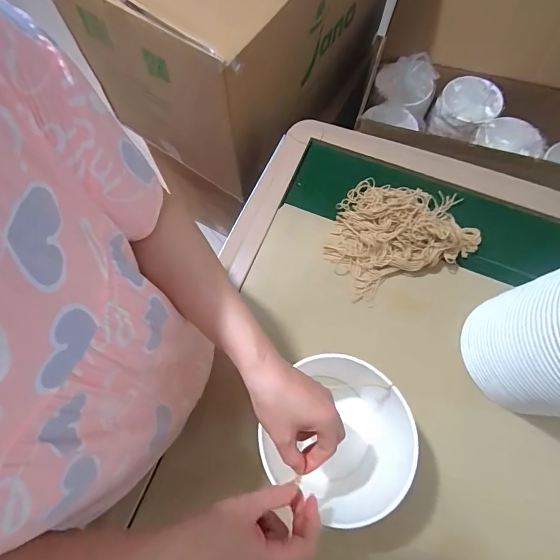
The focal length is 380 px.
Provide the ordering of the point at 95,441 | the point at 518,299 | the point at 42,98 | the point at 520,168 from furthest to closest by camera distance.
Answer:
the point at 520,168, the point at 518,299, the point at 95,441, the point at 42,98

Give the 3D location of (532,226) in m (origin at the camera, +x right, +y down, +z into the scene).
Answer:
(0.399, -0.088, 0.626)

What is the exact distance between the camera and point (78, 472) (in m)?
0.29

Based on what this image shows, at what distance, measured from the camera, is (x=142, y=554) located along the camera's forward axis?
12.39 inches

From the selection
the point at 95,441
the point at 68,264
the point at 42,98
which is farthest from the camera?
the point at 95,441

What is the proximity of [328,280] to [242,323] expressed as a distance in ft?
0.89

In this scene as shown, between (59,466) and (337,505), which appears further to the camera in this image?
(337,505)

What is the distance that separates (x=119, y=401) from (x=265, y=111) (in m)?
0.83

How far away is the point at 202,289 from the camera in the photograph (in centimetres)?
36.0

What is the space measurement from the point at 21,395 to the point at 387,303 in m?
0.49

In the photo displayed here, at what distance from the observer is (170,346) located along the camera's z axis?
38.2 centimetres

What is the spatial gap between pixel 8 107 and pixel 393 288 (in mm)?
533

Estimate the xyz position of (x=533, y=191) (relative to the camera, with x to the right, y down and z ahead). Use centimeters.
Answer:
(41.4, -14.7, 64.4)

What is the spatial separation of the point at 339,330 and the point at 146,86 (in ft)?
2.08

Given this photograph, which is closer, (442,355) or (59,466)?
(59,466)

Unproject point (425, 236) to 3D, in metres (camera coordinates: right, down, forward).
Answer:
(0.215, -0.067, 0.576)

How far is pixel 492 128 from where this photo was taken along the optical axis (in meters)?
1.08

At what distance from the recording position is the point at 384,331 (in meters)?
0.57

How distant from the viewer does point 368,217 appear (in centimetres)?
59.7

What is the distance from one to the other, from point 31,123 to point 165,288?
0.19 metres

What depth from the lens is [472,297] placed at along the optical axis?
0.58m

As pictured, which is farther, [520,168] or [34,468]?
[520,168]

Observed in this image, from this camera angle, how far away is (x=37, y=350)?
231mm
